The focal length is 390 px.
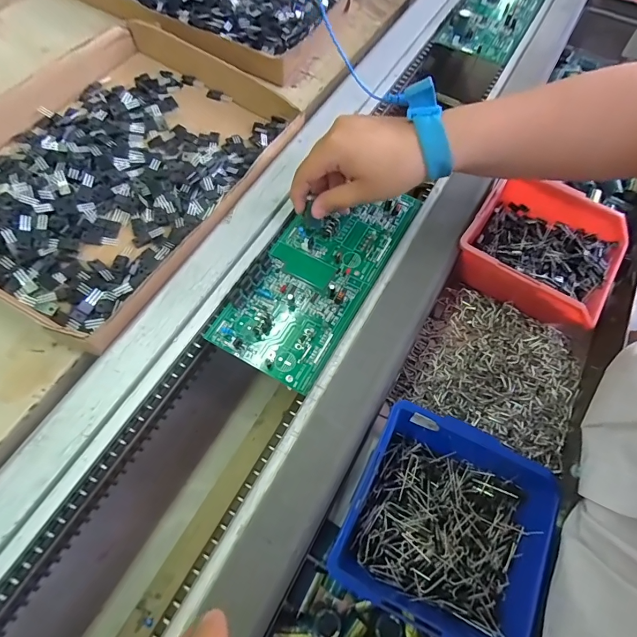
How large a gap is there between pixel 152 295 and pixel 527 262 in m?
0.335

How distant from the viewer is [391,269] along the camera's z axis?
1.087 feet

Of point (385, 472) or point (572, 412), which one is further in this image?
point (572, 412)

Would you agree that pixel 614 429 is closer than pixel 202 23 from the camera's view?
Yes

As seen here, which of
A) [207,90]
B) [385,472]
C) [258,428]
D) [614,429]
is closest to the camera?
[614,429]

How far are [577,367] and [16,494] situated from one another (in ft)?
1.462

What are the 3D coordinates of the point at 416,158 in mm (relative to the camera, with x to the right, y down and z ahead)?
(73, -118, 285)

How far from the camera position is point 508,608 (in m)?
0.249

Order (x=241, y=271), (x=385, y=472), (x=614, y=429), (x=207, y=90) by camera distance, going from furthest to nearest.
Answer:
(x=207, y=90) → (x=241, y=271) → (x=385, y=472) → (x=614, y=429)

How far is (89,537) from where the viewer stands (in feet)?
1.121

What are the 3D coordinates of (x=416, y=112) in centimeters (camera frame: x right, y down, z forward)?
(7.2, -15.1, 28.3)

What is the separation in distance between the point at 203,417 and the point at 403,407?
21.5cm

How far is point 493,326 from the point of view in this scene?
1.193 ft

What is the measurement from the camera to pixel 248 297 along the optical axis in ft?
1.064

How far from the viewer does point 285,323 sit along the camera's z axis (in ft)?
1.034

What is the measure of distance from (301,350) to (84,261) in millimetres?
198

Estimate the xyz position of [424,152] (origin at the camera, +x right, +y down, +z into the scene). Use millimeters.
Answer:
(79, -122, 284)

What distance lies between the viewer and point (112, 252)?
0.338 meters

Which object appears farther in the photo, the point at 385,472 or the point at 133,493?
the point at 133,493

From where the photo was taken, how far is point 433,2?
1.697 ft

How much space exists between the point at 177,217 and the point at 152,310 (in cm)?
10.0

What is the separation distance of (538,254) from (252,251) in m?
0.269

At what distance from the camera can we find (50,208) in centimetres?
33.3
